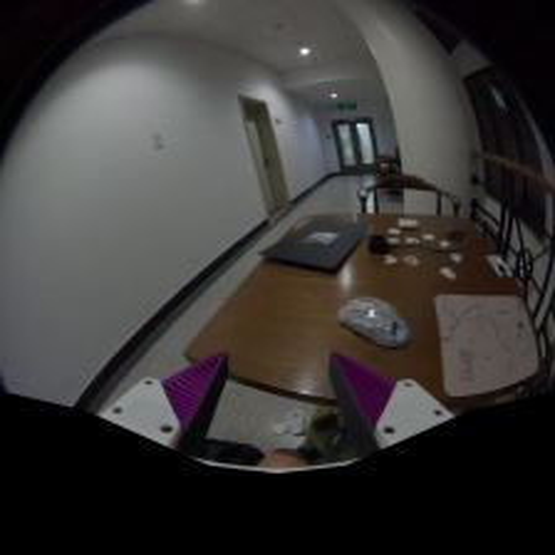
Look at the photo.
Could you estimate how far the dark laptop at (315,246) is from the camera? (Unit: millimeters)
583 mm or so.
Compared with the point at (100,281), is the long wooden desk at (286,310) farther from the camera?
no
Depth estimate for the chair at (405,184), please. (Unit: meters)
Estimated at 1.167 m.
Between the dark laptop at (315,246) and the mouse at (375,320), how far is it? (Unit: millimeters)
It comes to 327 mm.
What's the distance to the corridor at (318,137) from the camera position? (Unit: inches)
Roughly 205.3 in.
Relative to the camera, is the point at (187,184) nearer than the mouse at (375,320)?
no
